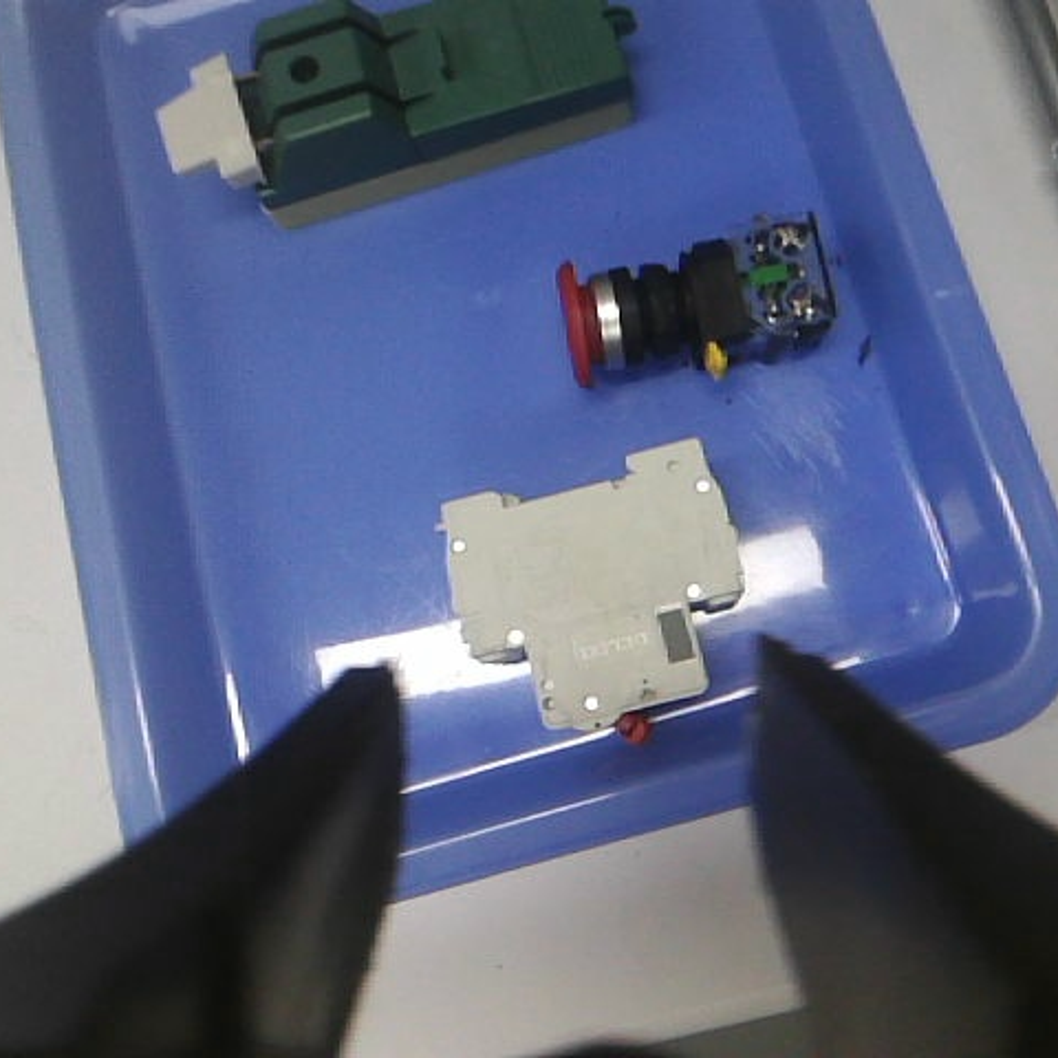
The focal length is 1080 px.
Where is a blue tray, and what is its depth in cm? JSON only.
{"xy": [276, 397], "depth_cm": 34.1}
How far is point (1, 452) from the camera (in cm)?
35.0
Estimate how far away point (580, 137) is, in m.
0.34
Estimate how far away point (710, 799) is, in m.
0.28
